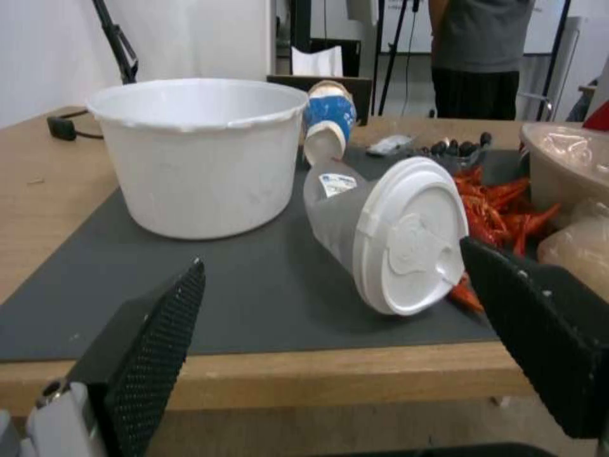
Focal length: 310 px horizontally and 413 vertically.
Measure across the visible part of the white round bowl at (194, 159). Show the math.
Real size ≈ 17.4 cm
Edge pixels: (111, 159), (295, 159)
Size in pixels = 295 - 111 = 184 px
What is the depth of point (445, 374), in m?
0.20
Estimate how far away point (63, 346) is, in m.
0.20
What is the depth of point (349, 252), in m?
0.21
